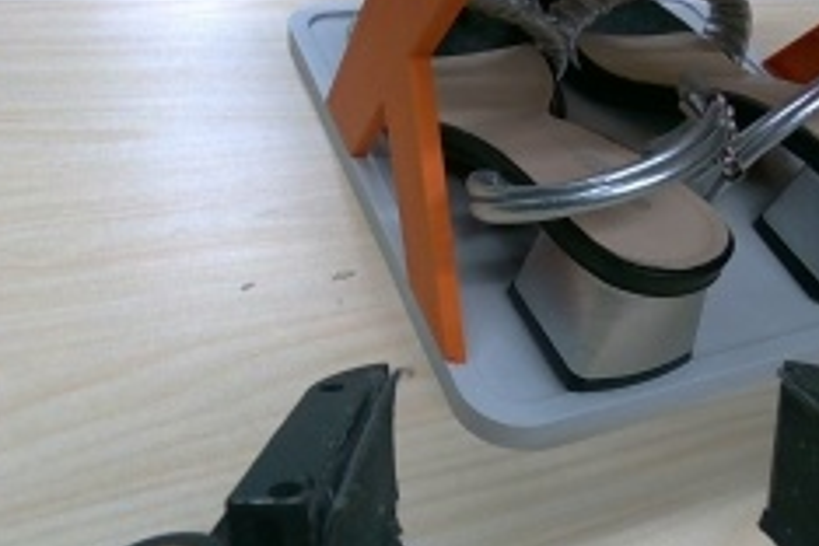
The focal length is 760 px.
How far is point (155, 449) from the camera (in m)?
0.22
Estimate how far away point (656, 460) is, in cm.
24.8
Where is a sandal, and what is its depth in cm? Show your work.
Pixel: (631, 250)
Endpoints: (487, 222), (723, 107)
Apparent span = sqrt((723 - 487)**2 + (222 - 107)**2) = 263 px
Actual span ~ 7.0 cm
Distance = focal length * actual span / apparent span = 760 * 7.0 / 263 = 20.2 cm
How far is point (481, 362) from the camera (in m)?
0.25
